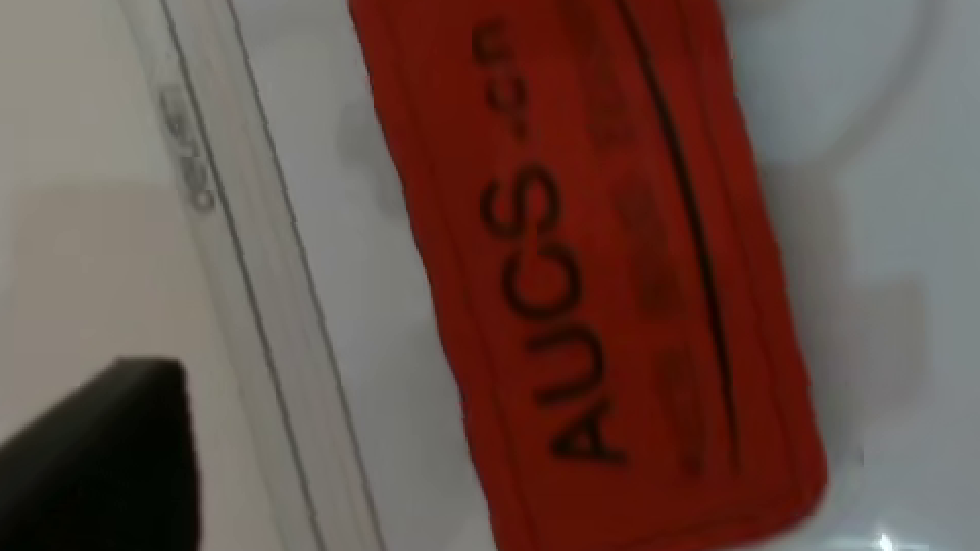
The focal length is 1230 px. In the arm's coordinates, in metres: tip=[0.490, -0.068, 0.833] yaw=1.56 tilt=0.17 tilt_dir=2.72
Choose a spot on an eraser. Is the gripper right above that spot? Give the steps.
Eraser: pixel (584, 237)
Where the gripper would land: (593, 178)
Offset right in the image ≈ -0.001 m
Offset up in the image ≈ -0.010 m
Image right, in the arm's axes = (cos(yaw), sin(yaw)) = (cos(1.56), sin(1.56)) = (0.011, 1.000)
Image up, in the arm's axes = (-sin(yaw), cos(yaw)) = (-1.000, 0.011)
Move = offset right * image right + offset up * image up = -0.001 * (0.011, 1.000) + (-0.010) * (-1.000, 0.011) = (0.010, -0.001) m
Target = tip + move = (0.490, -0.068) + (0.010, -0.001) = (0.500, -0.069) m
Distance to move = sqrt(0.010^2 + (-0.001)^2) = 0.010 m
Lined up (within 0.02 m)? 0.010 < 0.02, so yes
